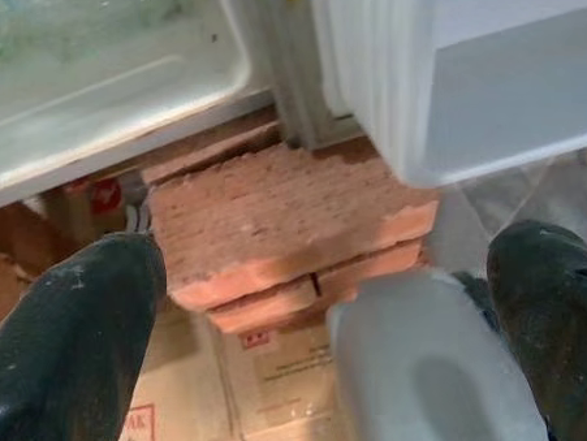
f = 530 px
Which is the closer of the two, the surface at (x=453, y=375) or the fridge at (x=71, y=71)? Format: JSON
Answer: {"estimate": "surface at (x=453, y=375)"}
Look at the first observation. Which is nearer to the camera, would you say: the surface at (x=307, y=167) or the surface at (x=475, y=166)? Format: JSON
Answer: {"estimate": "surface at (x=475, y=166)"}
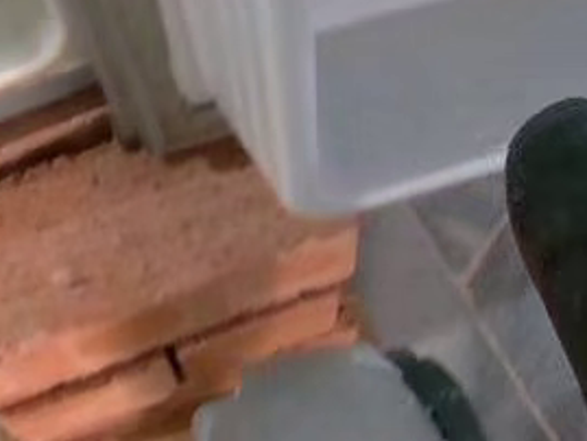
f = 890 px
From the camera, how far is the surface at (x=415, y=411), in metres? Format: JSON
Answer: {"estimate_m": 0.257}
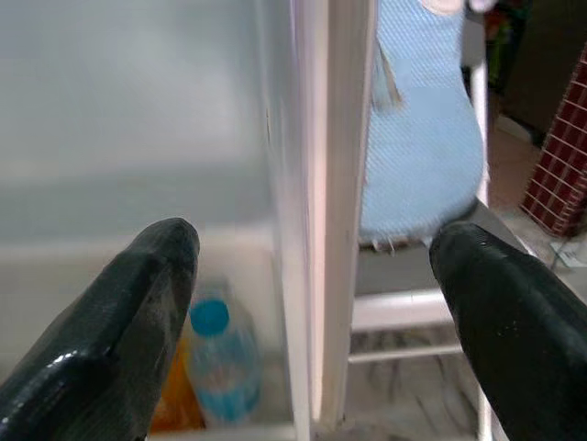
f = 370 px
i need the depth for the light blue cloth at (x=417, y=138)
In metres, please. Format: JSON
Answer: {"estimate_m": 0.504}
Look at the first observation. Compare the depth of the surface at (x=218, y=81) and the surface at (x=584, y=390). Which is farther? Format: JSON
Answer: {"estimate": "surface at (x=218, y=81)"}
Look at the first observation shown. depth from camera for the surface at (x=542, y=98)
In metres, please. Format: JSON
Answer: {"estimate_m": 0.274}
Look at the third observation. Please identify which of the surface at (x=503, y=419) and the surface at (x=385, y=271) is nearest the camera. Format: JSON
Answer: {"estimate": "surface at (x=503, y=419)"}
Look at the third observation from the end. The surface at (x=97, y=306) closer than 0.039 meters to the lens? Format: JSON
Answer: {"estimate": false}
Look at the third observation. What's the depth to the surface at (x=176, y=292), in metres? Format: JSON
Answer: {"estimate_m": 0.082}
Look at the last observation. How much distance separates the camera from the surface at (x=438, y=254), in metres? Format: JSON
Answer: {"estimate_m": 0.102}
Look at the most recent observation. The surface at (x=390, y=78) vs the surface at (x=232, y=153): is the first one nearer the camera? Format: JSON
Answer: {"estimate": false}
